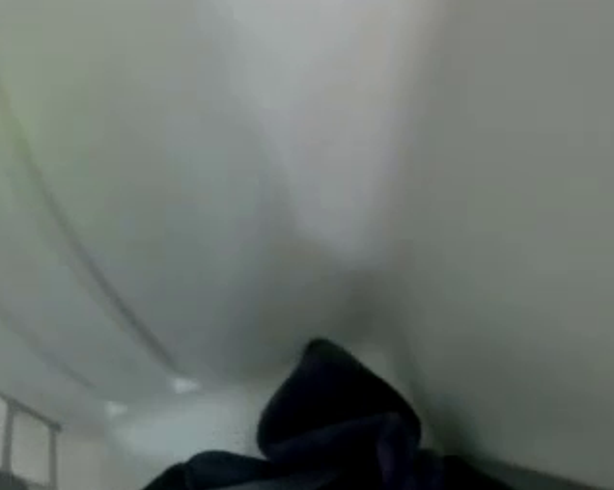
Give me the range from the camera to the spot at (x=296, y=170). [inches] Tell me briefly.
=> About 3.4 inches.
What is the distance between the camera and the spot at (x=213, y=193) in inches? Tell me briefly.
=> Close to 3.3 inches.
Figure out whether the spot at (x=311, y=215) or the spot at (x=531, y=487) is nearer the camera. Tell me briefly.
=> Looks like the spot at (x=531, y=487).
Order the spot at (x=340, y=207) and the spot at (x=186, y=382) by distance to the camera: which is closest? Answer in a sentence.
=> The spot at (x=340, y=207) is closer to the camera.
